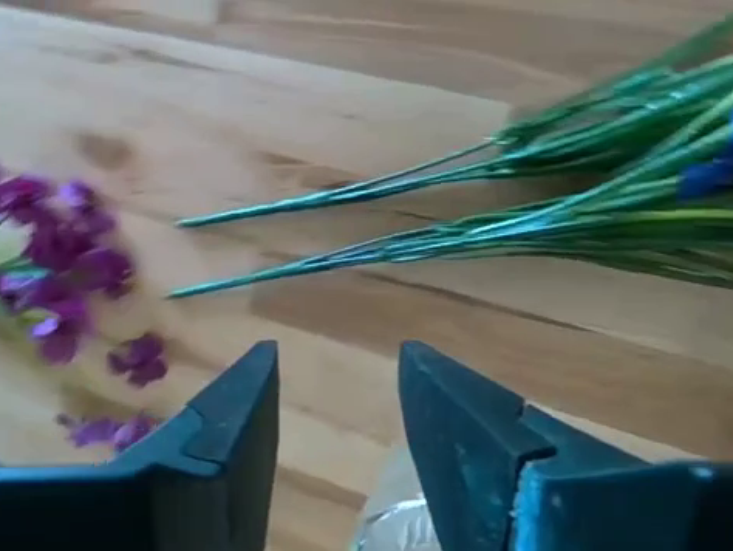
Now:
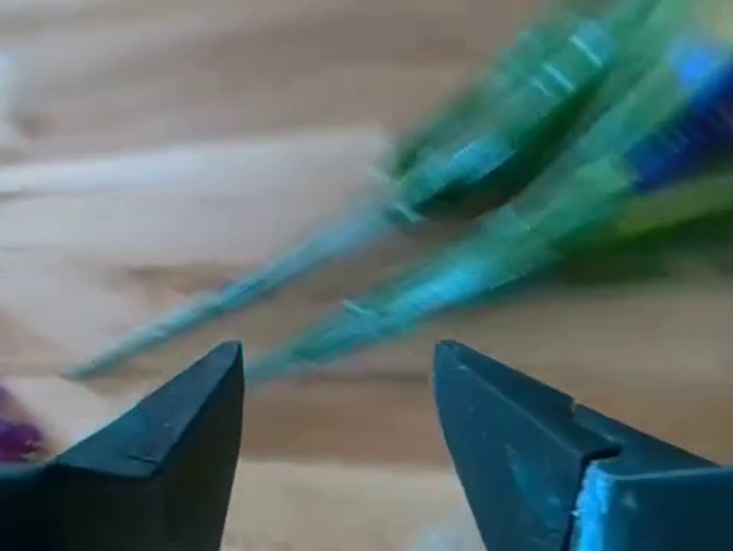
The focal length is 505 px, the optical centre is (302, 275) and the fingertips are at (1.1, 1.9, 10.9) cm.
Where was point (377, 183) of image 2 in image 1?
[489, 145]
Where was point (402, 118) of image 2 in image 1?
[526, 104]
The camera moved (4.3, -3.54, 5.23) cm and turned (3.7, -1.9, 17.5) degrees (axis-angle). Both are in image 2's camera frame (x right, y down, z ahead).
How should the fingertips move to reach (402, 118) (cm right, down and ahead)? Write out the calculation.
In image 1: (526, 104)
Lens distortion: small
Without the rotation = (526, 104) rotated by (-3.7, 1.9, -17.5) degrees = (484, 76)
Shift in x = 484 - 402 = 82 px
Pixels from centre = 484 - 302 = 182 px
Depth = (focal length · move right - pixels from centre · move ahead) / shift = (505 · 4.3 - 182 · 5.23) / 82 = (2171.5 - 951.86) / 82 = 1219.64 / 82 = 14.9 cm
Right of the camera = (x - centre x) · depth / focal length = (402 - 302) · 14.9 / 505 = 3.0 cm
Down from the camera = (y - centre y) · depth / focal length = (118 - 275) · 14.9 / 505 = -4.6 cm
Offset = (right, down, depth) - fingertips = (3.0, -4.6, 14.9) - (1.1, 1.9, 10.9) = (1.9, -6.5, 4.0) cm
Would the fingertips close on that exact spot? no
